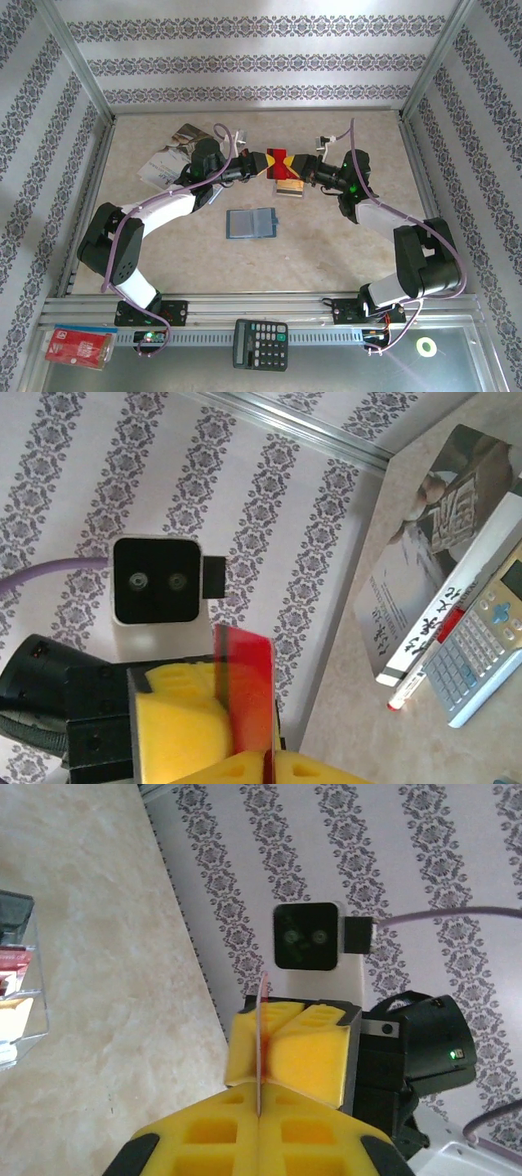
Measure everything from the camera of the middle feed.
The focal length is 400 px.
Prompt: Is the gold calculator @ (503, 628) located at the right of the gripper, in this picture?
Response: Yep.

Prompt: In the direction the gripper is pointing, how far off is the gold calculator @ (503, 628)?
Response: For the fingertips to be even with the gold calculator @ (503, 628), the arm must advance 0.224 meters.

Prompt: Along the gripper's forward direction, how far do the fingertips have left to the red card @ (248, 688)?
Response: Moving straight along its axis, the tool tip reaches the level of the red card @ (248, 688) after 0.016 meters.

